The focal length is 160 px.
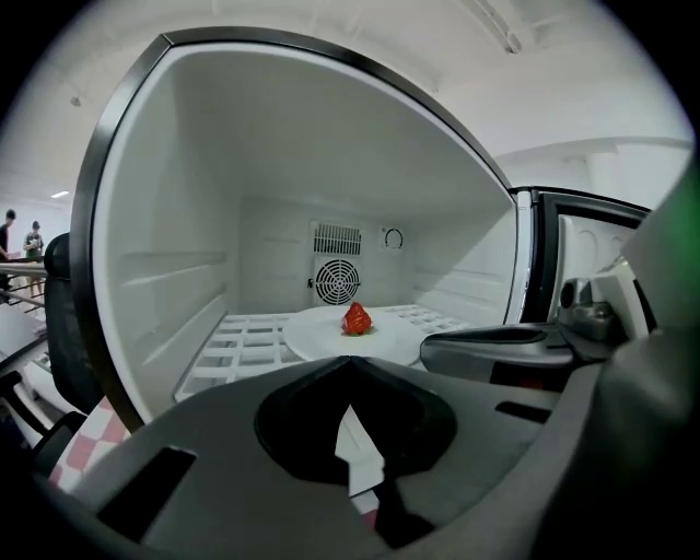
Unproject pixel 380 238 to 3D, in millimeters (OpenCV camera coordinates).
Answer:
(60, -79, 318)

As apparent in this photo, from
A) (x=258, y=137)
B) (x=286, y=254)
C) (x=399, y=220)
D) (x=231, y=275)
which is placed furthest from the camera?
(x=399, y=220)

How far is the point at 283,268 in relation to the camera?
0.820 ft

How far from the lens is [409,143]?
0.106m

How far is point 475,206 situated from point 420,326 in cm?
19.7

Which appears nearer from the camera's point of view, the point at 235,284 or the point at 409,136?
the point at 409,136

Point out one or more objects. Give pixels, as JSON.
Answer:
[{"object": "white grid shelf", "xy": [235, 349]}, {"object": "fridge", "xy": [165, 253]}, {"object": "plate", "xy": [318, 336]}, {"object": "single strawberry", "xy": [358, 318]}]

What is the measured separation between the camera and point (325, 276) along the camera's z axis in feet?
0.892

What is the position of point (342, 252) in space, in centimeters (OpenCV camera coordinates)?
(-1.2, -4.7, 28.9)

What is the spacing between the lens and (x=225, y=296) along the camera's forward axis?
0.635 ft

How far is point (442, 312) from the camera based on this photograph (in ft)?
0.931

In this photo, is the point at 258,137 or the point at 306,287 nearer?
the point at 258,137

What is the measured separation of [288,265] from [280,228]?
0.195 ft

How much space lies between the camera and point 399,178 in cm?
16.3

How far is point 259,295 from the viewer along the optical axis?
23.9cm

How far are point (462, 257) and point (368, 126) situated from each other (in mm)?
248

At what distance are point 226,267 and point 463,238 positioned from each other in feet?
1.202

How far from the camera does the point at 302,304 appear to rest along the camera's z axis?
27.0cm
